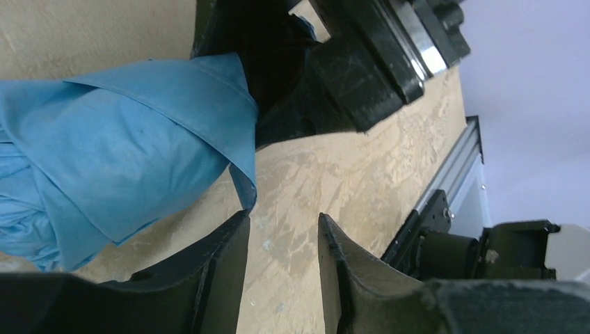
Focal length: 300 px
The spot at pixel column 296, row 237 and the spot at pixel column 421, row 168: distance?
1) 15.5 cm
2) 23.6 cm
2) 23.6 cm
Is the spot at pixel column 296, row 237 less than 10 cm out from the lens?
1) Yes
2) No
2) No
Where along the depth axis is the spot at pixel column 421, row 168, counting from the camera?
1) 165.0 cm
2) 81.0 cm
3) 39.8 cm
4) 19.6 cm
3) 39.8 cm
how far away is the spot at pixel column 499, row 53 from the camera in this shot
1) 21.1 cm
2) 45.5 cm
2) 45.5 cm
